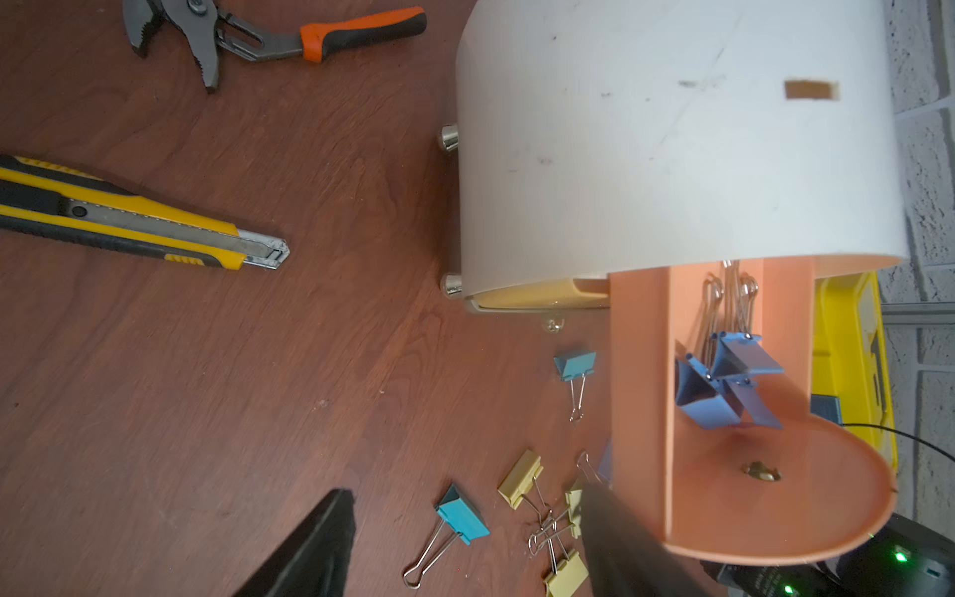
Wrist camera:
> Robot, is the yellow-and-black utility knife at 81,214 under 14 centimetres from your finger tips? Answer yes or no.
no
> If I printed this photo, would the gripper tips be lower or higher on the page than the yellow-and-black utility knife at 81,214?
lower
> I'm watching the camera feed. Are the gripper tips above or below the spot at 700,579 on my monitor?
above
